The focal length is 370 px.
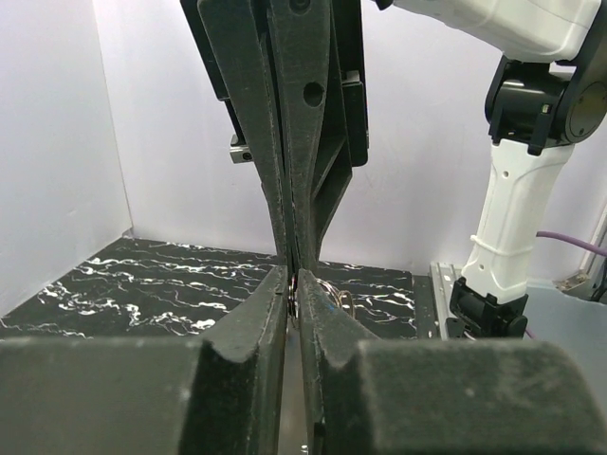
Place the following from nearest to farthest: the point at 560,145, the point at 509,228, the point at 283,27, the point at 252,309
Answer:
1. the point at 252,309
2. the point at 283,27
3. the point at 560,145
4. the point at 509,228

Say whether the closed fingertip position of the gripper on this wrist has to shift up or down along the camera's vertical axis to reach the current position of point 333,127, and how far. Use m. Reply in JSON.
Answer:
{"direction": "up", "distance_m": 0.069}

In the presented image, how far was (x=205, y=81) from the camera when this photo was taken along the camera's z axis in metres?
0.748

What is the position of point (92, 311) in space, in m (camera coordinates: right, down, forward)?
(-0.365, 0.145, 0.659)

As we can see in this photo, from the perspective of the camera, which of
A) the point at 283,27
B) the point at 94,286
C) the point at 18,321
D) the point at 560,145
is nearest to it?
the point at 283,27

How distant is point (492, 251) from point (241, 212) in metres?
0.561

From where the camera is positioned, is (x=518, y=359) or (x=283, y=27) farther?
(x=283, y=27)

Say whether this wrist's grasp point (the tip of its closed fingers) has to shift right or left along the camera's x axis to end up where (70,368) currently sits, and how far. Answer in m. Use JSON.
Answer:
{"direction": "left", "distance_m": 0.018}

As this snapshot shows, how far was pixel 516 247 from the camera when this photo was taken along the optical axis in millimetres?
429

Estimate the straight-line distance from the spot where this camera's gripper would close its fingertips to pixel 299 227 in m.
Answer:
0.021

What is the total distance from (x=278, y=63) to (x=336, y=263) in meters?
0.691

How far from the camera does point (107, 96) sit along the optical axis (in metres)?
0.819

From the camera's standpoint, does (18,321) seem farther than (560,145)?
Yes

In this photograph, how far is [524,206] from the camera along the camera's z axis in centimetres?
40.5

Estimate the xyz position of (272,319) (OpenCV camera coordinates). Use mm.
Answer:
(-6, 22, 90)

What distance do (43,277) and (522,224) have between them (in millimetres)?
823

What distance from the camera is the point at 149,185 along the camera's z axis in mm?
896

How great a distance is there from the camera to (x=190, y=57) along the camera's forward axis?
0.735m

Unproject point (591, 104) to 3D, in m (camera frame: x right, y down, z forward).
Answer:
(0.281, -0.120, 0.350)

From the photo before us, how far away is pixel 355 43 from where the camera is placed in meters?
0.171

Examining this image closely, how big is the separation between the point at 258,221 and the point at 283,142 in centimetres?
71.1

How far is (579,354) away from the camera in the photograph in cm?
3.3

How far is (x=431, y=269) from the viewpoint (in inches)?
31.48

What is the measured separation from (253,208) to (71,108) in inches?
16.49

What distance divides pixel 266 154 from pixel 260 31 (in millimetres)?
48

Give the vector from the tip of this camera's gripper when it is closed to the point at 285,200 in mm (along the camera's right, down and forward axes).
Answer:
(-3, -31, 6)
